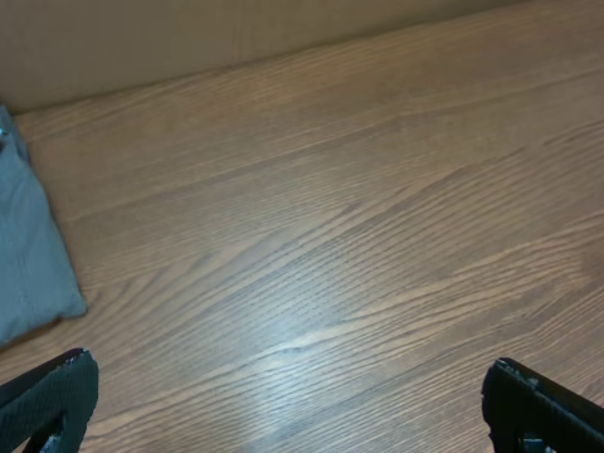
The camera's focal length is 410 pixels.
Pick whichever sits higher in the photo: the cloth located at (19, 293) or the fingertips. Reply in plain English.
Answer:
In the photo, the cloth located at (19, 293) appears higher than the fingertips.
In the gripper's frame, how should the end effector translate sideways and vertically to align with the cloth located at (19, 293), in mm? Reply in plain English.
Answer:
In the end effector's frame, pointing the fingers straight at the cloth located at (19, 293) calls for a shift of 243mm left and 139mm down.
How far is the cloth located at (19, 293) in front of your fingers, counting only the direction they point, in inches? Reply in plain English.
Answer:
In the pointing direction, the distance still to close between the jaws and the cloth located at (19, 293) is 8.9in.
